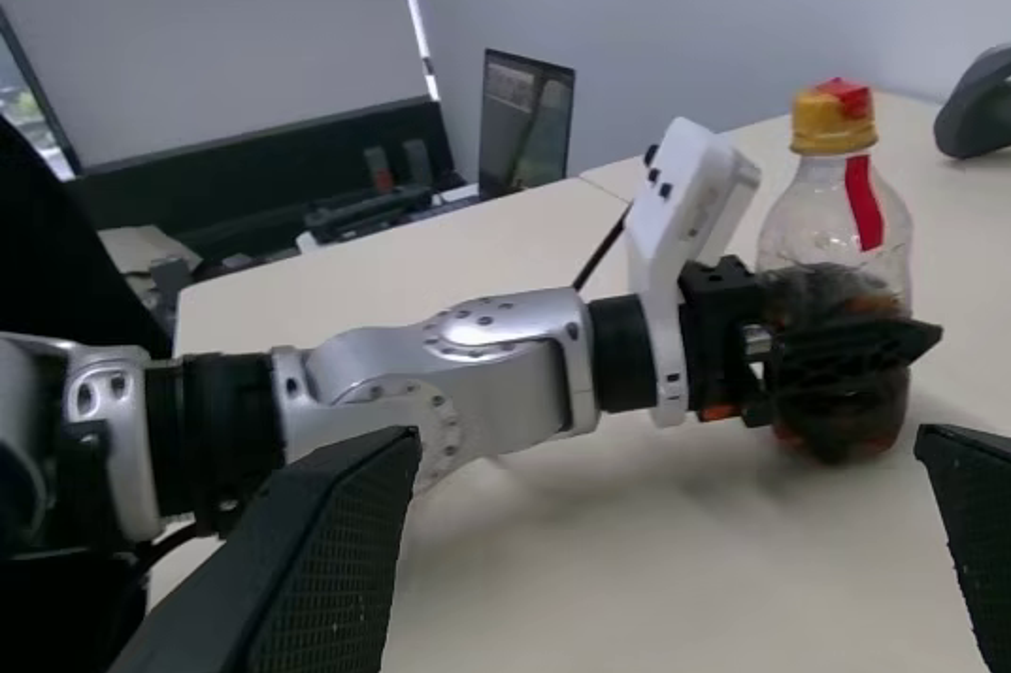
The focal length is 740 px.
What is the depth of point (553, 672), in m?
0.274
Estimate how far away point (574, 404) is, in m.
0.300
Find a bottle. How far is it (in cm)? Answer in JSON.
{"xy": [836, 238], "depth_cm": 29.5}
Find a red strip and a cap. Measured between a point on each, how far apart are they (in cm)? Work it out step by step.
Red strip: at (870, 223), depth ≈ 29.4 cm
Cap: at (832, 114), depth ≈ 28.0 cm
Gap across the image ≈ 4.3 cm
Depth gap = 29.4 - 28.0 = 1.4 cm
Straight-line distance = sqrt(gap across the image^2 + depth gap^2) = sqrt(4.3^2 + 1.4^2) = 4.5 cm
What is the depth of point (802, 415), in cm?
32.3
